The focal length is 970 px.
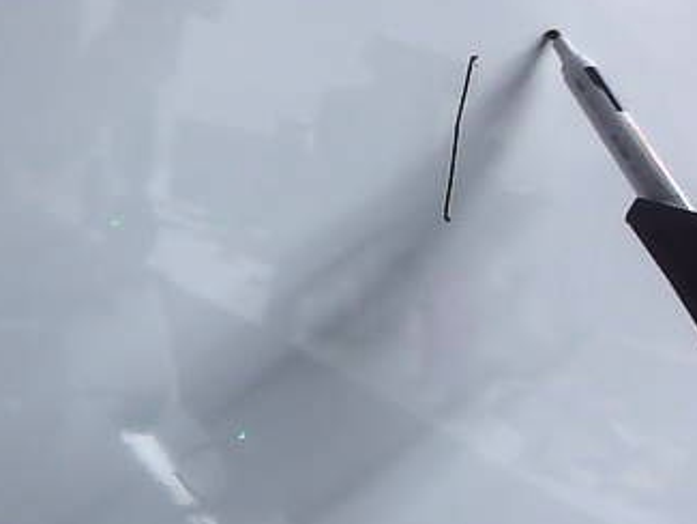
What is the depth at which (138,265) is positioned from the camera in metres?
0.294

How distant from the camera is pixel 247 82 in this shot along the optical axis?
0.307m

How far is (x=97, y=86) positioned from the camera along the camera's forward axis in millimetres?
271

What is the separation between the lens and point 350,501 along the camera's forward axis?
1.275 ft

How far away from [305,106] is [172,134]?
2.09 inches

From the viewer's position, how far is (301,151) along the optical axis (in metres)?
0.330

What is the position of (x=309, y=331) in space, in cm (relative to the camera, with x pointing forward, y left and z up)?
(34.8, 1.4, -2.5)

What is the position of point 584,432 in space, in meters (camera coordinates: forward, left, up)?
(0.484, -0.114, -0.083)

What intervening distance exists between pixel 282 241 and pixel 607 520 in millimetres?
282

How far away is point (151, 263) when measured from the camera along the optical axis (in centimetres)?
29.7

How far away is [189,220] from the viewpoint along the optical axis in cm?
30.4

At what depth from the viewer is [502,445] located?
1.465ft

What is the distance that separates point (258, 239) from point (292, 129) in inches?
1.48

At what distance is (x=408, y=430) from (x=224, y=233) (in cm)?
13.4

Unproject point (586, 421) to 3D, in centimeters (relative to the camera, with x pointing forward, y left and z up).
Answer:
(48.3, -11.5, -7.8)

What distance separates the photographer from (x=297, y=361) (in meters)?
0.345
